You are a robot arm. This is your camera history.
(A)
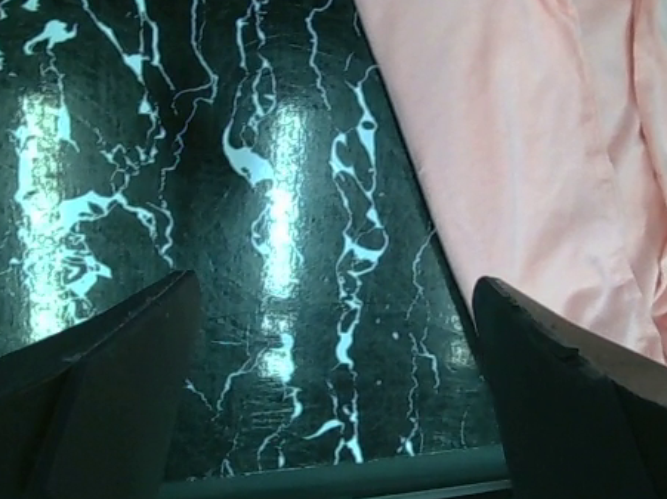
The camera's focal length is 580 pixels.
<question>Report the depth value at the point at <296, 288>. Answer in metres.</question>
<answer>0.310 metres.</answer>
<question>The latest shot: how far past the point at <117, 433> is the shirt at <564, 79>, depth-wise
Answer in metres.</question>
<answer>0.221 metres.</answer>
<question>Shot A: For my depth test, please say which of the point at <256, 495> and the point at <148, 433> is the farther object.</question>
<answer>The point at <256, 495>.</answer>
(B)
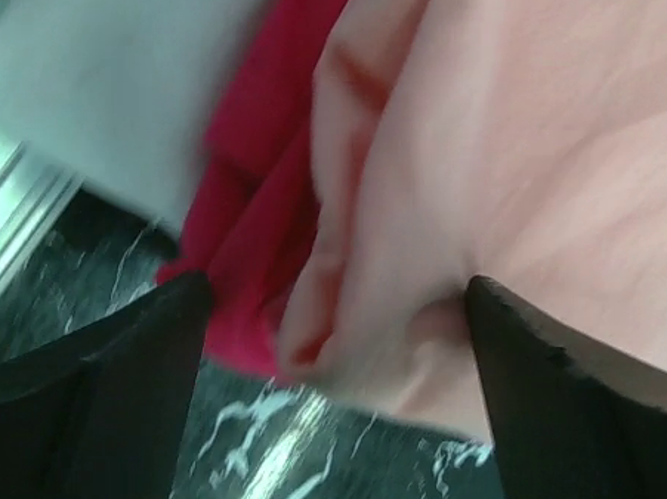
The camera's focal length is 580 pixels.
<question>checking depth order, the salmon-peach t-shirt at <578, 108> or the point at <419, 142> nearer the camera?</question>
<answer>The point at <419, 142>.</answer>
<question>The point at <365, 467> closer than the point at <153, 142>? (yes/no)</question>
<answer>No.</answer>
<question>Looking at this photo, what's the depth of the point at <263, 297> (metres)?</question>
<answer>0.155 metres.</answer>
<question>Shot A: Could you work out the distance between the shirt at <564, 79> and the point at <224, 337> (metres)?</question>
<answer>0.237 metres.</answer>
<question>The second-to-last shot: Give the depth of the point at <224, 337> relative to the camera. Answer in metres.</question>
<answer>0.306 metres.</answer>
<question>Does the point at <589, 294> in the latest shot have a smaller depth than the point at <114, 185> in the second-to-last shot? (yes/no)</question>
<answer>Yes.</answer>
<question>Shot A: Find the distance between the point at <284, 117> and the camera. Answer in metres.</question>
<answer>0.283 metres.</answer>
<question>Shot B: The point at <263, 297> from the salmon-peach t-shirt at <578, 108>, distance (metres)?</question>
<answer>0.099 metres.</answer>
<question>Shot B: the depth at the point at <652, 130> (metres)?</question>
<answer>0.160 metres.</answer>
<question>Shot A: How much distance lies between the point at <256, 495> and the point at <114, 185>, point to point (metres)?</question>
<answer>0.194 metres.</answer>
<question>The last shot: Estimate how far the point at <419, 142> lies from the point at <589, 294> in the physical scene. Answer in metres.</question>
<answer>0.079 metres.</answer>
